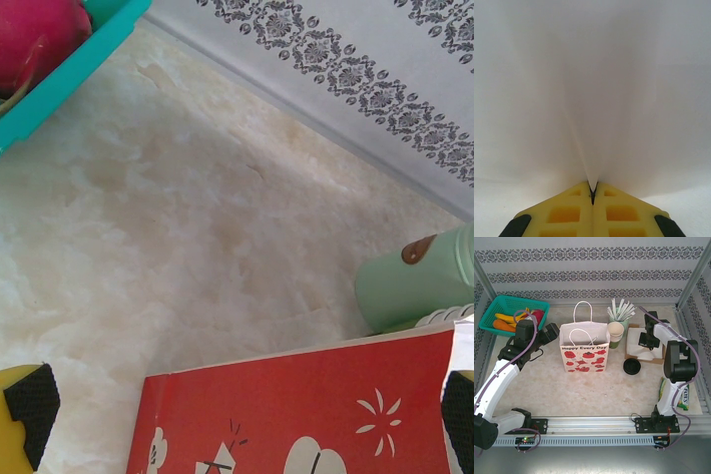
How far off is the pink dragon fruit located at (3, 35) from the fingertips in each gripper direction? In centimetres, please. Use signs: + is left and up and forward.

[16.8, 8.3, 22.9]

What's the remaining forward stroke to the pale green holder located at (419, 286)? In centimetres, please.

29.0

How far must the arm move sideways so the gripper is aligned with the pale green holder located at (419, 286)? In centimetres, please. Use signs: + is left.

-18.2

